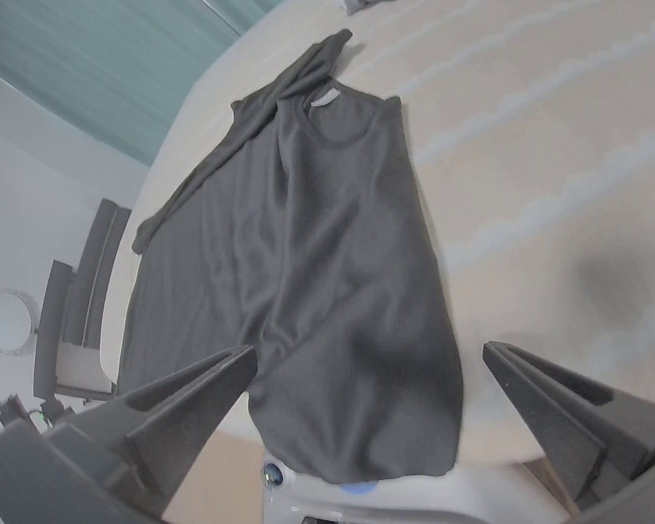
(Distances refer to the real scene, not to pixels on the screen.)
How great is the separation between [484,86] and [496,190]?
0.09 metres

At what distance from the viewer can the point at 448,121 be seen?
14.6 centimetres

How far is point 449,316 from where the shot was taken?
0.12m

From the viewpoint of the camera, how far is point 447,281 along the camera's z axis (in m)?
0.12

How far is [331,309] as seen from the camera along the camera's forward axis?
6.31 inches

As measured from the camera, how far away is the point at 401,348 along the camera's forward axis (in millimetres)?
130

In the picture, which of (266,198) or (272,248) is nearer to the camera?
(272,248)

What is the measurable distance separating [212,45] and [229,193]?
164.3cm

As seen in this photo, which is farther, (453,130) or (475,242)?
(453,130)

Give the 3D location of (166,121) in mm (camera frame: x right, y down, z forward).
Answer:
(-1384, -1098, 1731)

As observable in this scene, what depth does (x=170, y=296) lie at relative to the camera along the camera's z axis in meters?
0.33

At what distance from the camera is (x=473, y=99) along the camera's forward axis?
13.7cm

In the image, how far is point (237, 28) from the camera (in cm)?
107.8

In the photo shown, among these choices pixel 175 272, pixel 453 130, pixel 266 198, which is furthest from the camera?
pixel 175 272

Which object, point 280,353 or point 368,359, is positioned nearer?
point 368,359

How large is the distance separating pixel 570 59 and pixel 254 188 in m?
0.31

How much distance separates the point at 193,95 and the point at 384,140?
1.26 meters

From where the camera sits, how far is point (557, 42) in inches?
3.77

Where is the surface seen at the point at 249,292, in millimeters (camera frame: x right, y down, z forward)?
(-67, 27, 217)

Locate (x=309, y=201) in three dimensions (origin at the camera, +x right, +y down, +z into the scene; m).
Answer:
(-0.015, -0.048, 0.201)

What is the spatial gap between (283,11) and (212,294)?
95.7 centimetres

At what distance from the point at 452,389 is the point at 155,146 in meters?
2.73

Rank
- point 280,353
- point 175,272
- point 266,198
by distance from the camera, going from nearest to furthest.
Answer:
point 280,353 → point 266,198 → point 175,272
